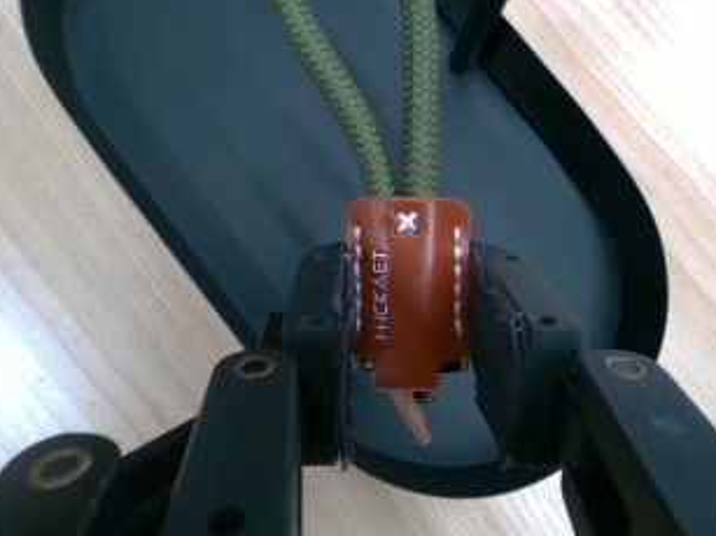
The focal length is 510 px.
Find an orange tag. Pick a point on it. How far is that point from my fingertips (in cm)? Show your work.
Where the fingertips would meet: pixel (405, 285), depth ≈ 11.2 cm
Orange tag: pixel (404, 231), depth ≈ 9.5 cm
Ahead = object depth − fingertip depth = 9.5 − 11.2 = -1.7 cm
Right of the fingertips ≈ -0.1 cm
Down from the fingertips ≈ -1.1 cm
Total distance = √(ahead² + right² + down²) = √((-1.7)² + (-0.1)² + (-1.1)²) = 2.0 cm
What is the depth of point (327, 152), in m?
0.22
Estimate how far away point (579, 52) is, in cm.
22.5
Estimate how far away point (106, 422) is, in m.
0.20
